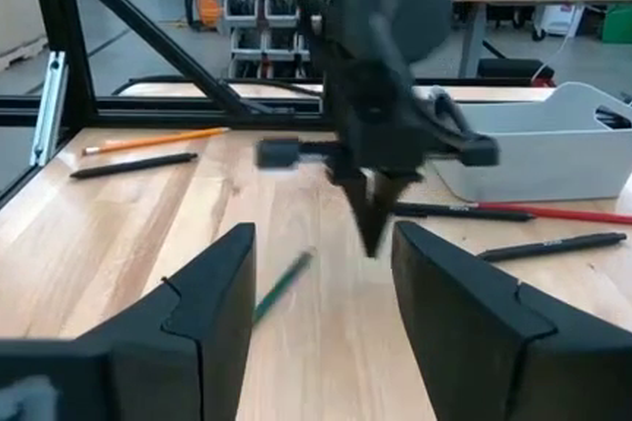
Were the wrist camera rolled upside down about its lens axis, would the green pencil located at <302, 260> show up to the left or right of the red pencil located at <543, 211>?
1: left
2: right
2: right
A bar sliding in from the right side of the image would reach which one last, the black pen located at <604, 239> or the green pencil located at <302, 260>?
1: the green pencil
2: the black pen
1: the green pencil
